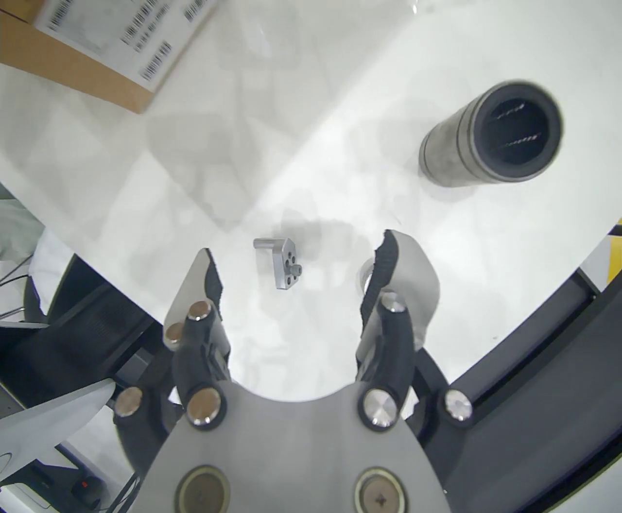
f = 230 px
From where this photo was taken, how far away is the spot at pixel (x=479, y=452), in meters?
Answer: Approx. 0.430 m
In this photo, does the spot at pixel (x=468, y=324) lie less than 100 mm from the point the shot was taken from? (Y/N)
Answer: N
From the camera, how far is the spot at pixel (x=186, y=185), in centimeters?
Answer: Approx. 21.2 cm
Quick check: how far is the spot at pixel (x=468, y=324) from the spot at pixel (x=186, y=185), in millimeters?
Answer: Approx. 288 mm
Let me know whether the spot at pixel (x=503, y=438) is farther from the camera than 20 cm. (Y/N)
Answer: Y
